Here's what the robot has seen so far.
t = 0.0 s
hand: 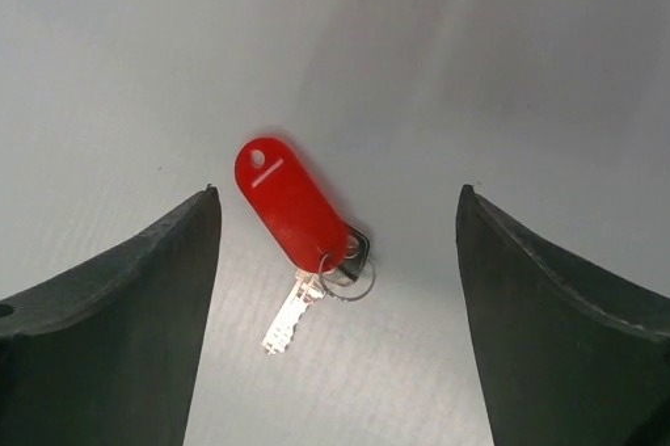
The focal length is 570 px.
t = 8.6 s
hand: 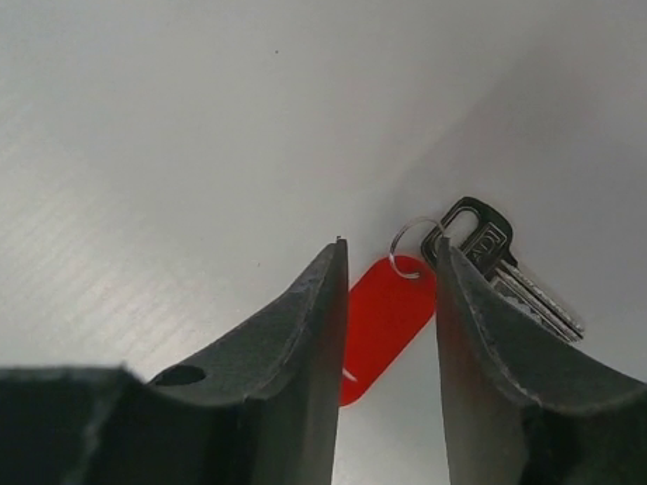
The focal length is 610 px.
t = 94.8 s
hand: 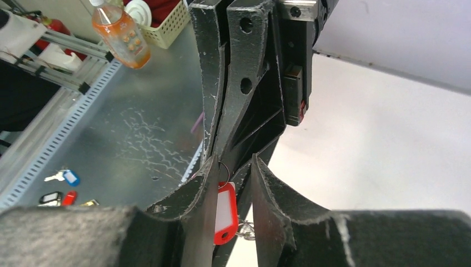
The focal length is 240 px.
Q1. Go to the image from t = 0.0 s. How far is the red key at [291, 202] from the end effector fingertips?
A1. 0.033 m.

